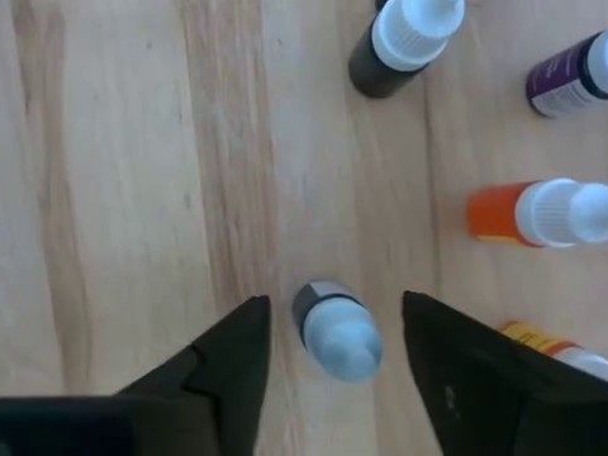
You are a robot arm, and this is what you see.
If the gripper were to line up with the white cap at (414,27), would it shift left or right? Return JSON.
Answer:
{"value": "right"}
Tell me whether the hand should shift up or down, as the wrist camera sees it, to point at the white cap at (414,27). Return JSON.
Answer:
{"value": "up"}
